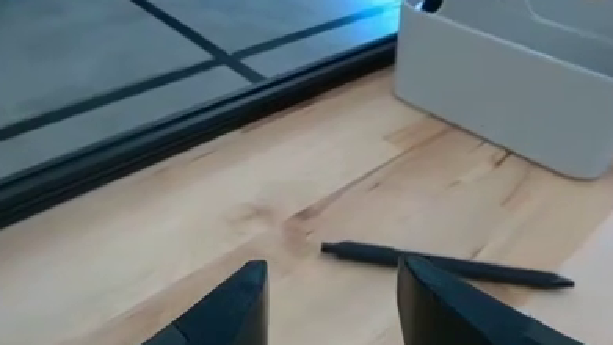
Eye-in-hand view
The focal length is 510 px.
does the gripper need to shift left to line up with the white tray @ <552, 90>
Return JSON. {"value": false}
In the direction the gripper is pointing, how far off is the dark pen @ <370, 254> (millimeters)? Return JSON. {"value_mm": 165}
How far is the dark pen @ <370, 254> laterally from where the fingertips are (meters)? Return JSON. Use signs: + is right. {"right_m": 0.04}
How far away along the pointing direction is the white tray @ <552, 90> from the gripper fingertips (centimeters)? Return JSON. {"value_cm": 25}
